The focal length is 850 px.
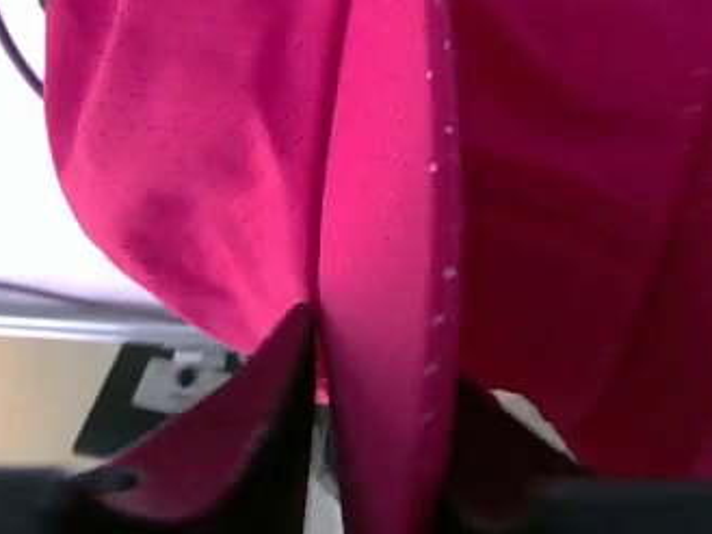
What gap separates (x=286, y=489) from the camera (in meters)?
0.099

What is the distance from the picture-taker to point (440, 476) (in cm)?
7.8

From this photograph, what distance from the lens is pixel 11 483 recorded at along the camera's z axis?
35mm

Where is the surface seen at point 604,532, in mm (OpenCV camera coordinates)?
(10, 11, 36)

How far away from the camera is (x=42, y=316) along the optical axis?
1060mm

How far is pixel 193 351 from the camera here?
111.3cm

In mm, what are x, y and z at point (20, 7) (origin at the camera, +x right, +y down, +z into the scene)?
(-333, -258, 823)

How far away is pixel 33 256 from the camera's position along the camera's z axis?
1029 millimetres

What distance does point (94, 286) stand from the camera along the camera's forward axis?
1059 mm

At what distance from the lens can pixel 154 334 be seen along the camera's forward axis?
1.081 metres

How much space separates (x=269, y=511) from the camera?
0.082 m
